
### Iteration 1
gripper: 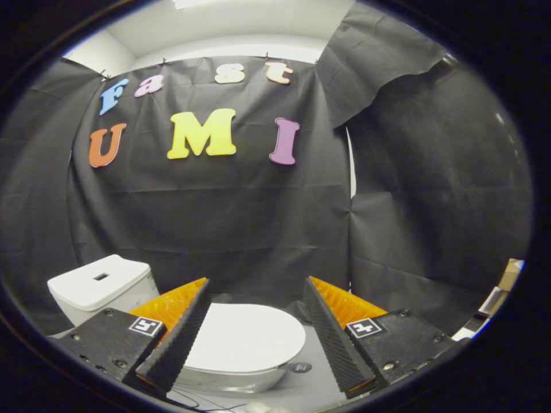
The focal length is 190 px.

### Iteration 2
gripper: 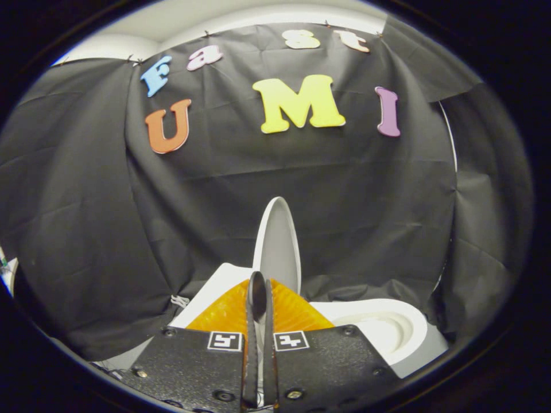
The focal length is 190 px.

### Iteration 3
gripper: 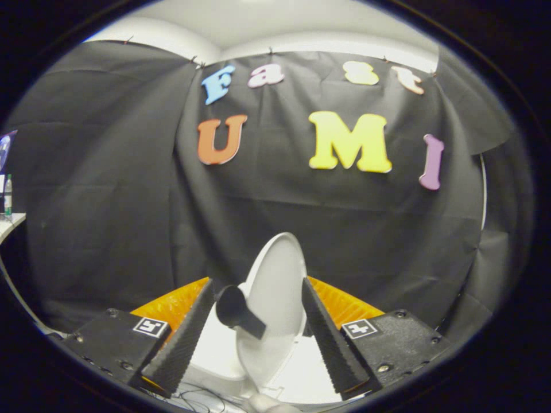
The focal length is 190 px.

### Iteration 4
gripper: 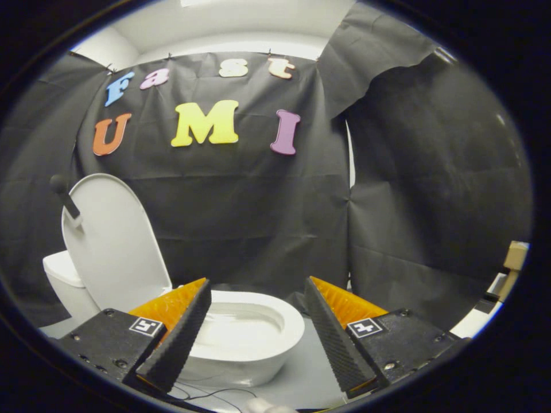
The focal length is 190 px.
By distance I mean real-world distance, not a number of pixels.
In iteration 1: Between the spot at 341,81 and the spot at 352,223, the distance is 949 mm.
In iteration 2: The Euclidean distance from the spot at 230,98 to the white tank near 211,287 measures 959 mm.
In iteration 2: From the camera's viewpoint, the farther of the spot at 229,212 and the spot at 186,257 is the spot at 186,257.
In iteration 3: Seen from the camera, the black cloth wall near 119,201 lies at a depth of 821 mm.
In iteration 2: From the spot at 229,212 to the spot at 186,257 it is 543 mm.
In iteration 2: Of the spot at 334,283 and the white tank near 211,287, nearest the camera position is the white tank near 211,287.
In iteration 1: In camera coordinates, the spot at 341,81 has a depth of 755 mm.
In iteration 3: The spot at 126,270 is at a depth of 872 mm.
